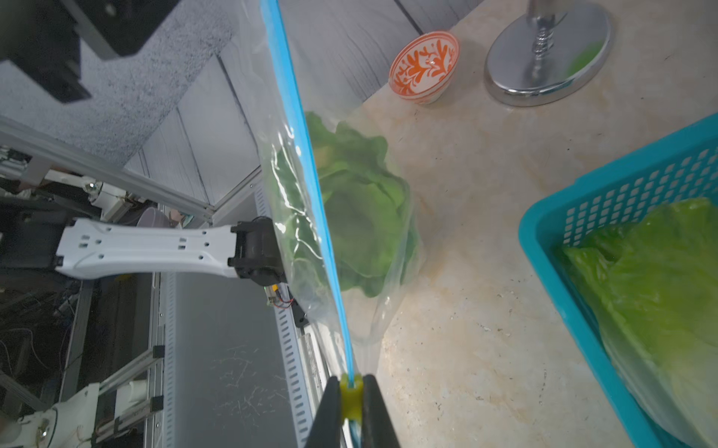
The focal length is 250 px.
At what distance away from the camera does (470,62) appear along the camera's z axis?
1.381ft

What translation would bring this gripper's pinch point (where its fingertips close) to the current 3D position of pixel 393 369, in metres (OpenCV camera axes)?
(0.055, 0.127, 0.262)

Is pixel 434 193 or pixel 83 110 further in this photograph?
pixel 83 110

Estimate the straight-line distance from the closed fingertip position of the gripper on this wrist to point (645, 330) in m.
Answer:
0.235

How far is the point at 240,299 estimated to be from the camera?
0.540 m

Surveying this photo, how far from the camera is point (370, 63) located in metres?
0.508

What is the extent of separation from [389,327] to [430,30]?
1.726ft

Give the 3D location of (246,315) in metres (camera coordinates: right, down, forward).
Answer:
(-0.221, 0.154, 0.518)

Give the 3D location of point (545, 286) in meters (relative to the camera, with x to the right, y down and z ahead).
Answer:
(0.163, 0.040, 0.214)

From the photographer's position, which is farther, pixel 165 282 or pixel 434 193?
pixel 165 282

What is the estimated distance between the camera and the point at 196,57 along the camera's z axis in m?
0.449

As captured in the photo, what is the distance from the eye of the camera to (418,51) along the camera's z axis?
1.379 feet

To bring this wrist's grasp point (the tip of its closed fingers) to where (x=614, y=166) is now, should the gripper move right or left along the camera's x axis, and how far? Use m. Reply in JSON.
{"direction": "right", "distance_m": 0.220}

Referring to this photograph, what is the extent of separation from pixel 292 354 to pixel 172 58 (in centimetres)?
52.7

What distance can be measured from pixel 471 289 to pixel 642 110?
27.5 cm

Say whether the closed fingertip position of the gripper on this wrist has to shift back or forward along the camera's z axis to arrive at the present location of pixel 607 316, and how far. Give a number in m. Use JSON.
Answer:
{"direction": "forward", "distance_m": 0.114}

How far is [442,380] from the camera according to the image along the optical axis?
32.4 cm

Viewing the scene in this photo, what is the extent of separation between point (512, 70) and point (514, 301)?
0.301 meters

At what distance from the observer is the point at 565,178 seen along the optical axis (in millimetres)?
313

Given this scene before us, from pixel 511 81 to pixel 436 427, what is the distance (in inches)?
17.55

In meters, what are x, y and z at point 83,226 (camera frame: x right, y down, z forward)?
(-0.316, -0.010, 0.293)

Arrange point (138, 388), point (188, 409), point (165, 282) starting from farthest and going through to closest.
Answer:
point (165, 282) > point (138, 388) > point (188, 409)

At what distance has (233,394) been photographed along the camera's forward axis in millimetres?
478

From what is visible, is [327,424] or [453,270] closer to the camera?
[327,424]

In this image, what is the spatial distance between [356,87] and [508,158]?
34.1 centimetres

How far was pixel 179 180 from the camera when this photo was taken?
0.634 meters

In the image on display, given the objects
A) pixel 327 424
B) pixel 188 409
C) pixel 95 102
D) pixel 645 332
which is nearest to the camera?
pixel 327 424
